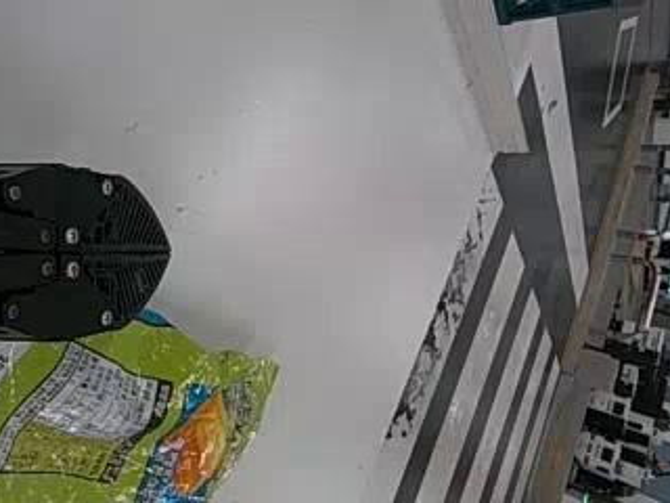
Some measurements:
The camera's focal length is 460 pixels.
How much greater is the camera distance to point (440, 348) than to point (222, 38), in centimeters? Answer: 234.8 centimeters
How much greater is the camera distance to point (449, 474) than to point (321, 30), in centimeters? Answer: 279.4 centimeters
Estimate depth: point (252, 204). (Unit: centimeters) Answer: 30.7 centimeters
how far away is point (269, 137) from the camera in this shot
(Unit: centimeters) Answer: 31.0 centimeters
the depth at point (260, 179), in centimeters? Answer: 30.9 centimeters
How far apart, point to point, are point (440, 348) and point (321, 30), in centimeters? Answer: 246.3 centimeters
